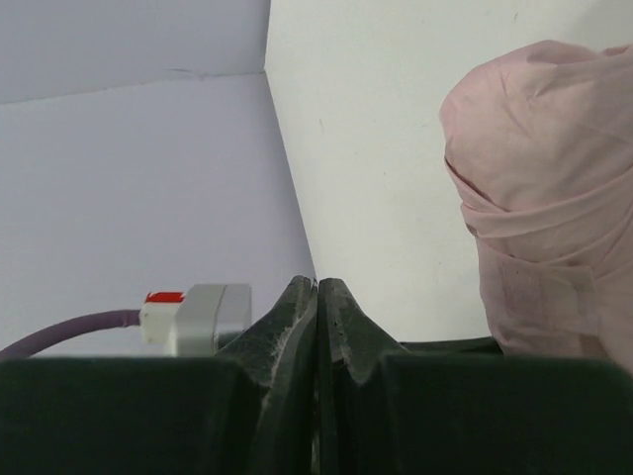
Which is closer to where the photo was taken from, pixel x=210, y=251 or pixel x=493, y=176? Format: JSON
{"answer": "pixel x=493, y=176"}
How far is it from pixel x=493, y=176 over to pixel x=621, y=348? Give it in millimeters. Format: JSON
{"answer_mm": 82}
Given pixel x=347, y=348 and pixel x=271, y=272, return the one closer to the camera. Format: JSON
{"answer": "pixel x=347, y=348"}
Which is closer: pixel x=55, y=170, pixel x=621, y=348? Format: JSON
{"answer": "pixel x=621, y=348"}
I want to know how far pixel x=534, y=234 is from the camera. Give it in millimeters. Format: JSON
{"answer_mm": 141}
